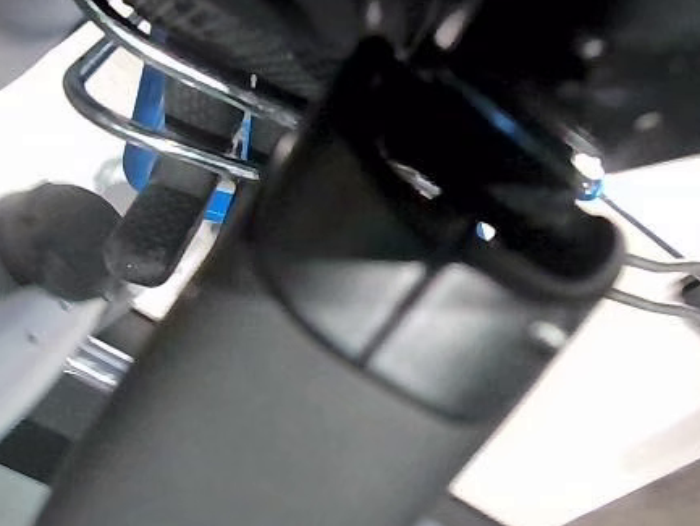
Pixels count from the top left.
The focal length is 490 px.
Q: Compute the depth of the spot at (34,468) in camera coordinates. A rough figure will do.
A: About 29 in from the camera.
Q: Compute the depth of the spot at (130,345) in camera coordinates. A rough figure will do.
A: About 28 in from the camera.
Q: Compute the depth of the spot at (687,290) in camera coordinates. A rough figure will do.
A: About 23 in from the camera.
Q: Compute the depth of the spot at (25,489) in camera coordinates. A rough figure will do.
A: About 29 in from the camera.
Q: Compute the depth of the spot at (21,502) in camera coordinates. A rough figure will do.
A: About 29 in from the camera.
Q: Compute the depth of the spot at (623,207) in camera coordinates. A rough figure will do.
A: About 22 in from the camera.
